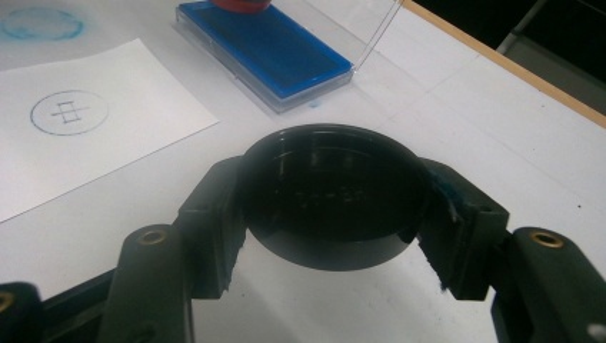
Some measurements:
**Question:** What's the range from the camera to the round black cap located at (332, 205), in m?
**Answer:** It's about 0.101 m away.

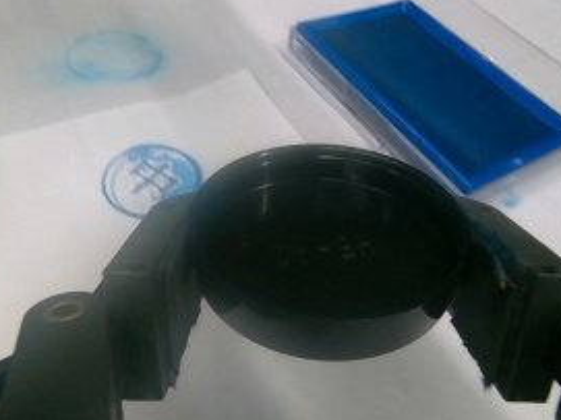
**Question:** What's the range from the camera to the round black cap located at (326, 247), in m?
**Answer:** It's about 0.100 m away.

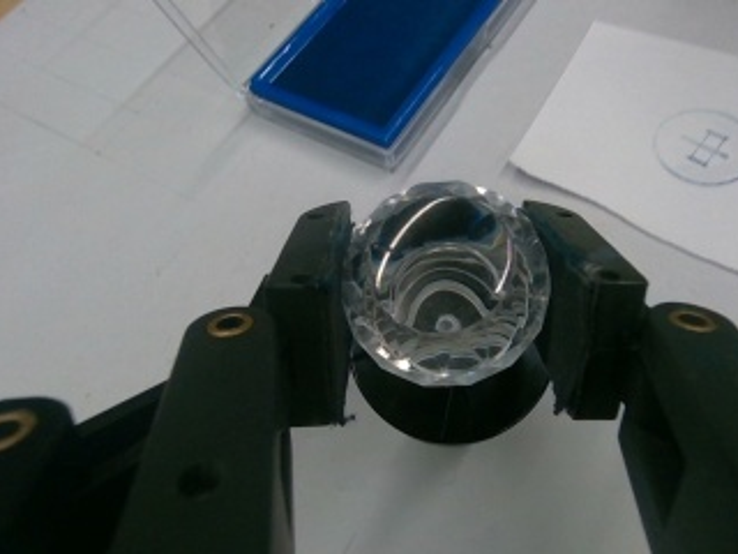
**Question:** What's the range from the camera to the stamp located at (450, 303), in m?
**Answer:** It's about 0.100 m away.

